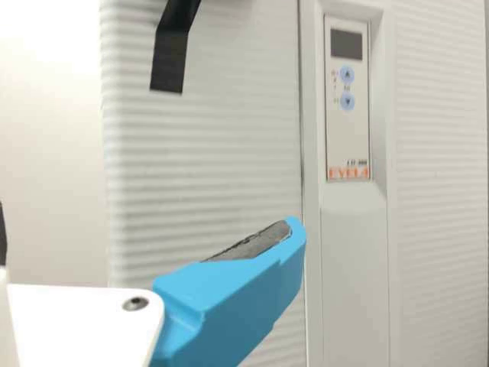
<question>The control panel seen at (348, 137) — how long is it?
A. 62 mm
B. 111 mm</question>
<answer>B</answer>
